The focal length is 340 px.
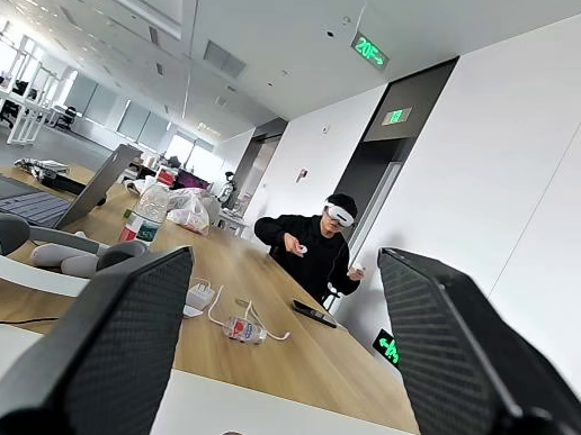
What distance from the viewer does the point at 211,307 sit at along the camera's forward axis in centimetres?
73.1

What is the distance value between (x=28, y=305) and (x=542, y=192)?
1896mm

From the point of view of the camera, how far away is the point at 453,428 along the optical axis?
0.192 ft

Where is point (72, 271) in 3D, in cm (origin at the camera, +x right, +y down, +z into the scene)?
(-36.1, 9.0, 56.7)

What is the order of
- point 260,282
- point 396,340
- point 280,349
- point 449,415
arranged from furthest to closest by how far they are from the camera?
point 260,282 > point 280,349 > point 396,340 > point 449,415

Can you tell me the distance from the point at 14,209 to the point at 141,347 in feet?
2.87

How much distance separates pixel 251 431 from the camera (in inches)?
15.75

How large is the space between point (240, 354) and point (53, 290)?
30.5cm

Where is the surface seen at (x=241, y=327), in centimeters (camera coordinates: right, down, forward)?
(-9.4, 21.3, 64.4)

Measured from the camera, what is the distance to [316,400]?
21.87 inches

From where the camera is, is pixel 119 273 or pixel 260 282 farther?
pixel 260 282

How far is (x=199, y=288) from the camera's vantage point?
2.417 ft

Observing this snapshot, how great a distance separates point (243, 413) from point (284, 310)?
564 millimetres

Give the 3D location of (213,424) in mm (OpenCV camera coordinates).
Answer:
(-89, 239, 380)

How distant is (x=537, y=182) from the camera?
1620 millimetres

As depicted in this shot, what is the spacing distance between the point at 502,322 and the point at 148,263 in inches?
2.91

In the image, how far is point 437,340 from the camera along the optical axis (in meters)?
0.07

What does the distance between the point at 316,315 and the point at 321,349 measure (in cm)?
24.6

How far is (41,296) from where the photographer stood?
0.47m

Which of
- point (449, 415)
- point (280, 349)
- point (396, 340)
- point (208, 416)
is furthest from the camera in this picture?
point (280, 349)

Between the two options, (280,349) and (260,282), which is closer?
(280,349)

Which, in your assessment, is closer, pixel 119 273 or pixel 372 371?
pixel 119 273

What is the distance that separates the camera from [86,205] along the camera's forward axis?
2.903ft
